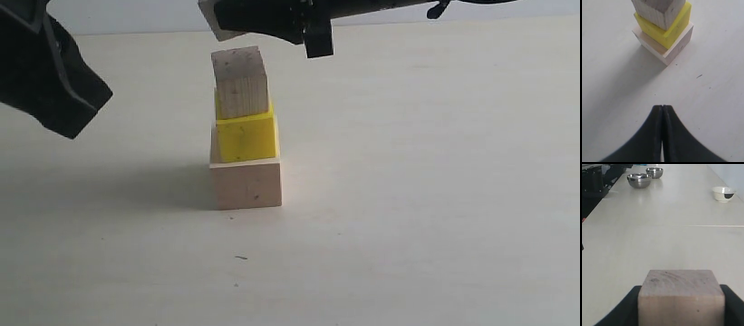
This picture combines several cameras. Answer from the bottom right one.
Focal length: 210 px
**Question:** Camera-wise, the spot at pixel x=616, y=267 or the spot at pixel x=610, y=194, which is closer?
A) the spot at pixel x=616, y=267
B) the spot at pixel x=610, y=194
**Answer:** A)

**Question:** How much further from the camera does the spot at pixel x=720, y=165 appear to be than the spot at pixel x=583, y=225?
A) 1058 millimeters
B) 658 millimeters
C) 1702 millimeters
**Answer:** B)

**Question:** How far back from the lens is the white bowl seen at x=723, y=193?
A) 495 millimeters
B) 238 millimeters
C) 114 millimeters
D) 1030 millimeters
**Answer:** D)

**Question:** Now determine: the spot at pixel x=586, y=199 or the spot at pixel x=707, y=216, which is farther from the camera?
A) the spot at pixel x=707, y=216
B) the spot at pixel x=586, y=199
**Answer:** B)

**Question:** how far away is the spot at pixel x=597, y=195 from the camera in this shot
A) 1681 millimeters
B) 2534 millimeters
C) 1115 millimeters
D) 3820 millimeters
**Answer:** C)

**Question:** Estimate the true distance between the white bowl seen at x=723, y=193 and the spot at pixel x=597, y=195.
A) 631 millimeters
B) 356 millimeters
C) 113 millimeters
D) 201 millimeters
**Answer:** A)

